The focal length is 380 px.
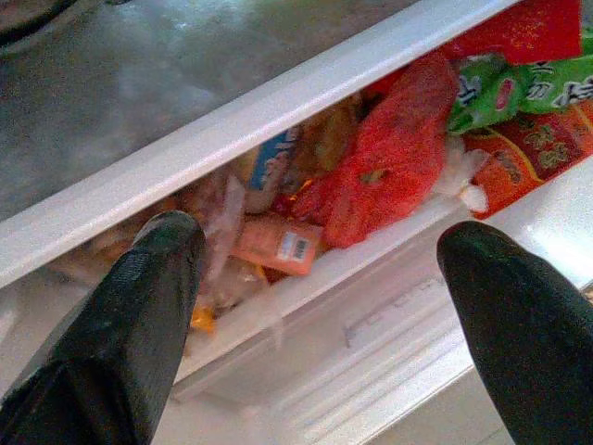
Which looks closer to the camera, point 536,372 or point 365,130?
point 536,372

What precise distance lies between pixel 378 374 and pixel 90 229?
49.1 centimetres

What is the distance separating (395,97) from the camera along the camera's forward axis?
297mm

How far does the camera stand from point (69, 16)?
0.798ft

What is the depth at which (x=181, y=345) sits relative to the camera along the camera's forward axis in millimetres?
85

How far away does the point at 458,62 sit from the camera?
31.3 cm

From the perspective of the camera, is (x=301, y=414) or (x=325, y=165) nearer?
(x=325, y=165)

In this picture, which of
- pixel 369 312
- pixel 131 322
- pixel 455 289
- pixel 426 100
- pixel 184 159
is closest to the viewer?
pixel 131 322

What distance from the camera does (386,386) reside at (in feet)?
1.785

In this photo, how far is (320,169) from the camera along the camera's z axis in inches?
13.58

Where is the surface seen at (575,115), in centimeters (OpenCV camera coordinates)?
(26.1, -10.0, 35.7)

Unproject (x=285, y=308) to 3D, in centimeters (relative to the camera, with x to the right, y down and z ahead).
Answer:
(-1.3, 8.1, 35.3)

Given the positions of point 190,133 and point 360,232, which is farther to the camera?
point 360,232

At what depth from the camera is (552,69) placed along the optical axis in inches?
12.19

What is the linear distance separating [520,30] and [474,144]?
9.8cm

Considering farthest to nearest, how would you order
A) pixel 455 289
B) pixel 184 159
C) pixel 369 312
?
pixel 369 312 → pixel 184 159 → pixel 455 289

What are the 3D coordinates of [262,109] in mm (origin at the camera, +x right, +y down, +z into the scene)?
(-18, -55, 186)

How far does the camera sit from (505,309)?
73 millimetres

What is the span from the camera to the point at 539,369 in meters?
0.064

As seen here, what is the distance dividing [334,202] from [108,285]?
0.955 ft

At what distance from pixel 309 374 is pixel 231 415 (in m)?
0.126

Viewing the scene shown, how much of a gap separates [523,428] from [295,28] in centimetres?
22.2

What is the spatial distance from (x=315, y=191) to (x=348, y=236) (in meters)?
0.053
